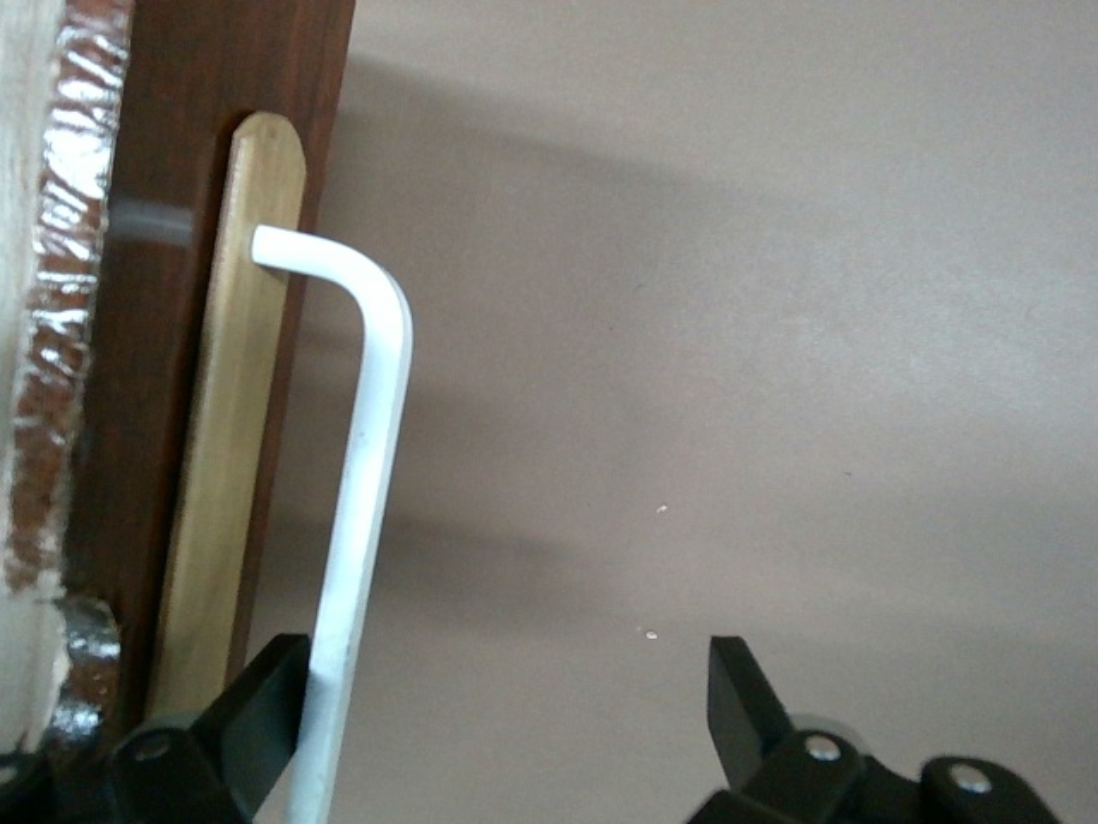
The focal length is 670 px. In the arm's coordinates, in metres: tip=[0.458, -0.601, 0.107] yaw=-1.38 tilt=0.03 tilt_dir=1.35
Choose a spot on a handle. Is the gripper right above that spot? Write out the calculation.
Handle: pixel (371, 498)
Where the gripper would land: (539, 547)
Offset right in the image ~ -0.023 m
Offset up in the image ~ 0.049 m
Image right, in the arm's axes = (cos(yaw), sin(yaw)) = (cos(-1.38), sin(-1.38)) = (0.190, -0.982)
Image up, in the arm's axes = (-sin(yaw), cos(yaw)) = (0.982, 0.190)
Move = offset right * image right + offset up * image up = -0.023 * (0.190, -0.982) + 0.049 * (0.982, 0.190) = (0.044, 0.032) m
New position = tip + move = (0.458, -0.601) + (0.044, 0.032) = (0.502, -0.569) m
Distance to move = sqrt(0.044**2 + 0.032**2) = 0.054 m
Lined up (within 0.02 m)? 0.054 >= 0.02, so no
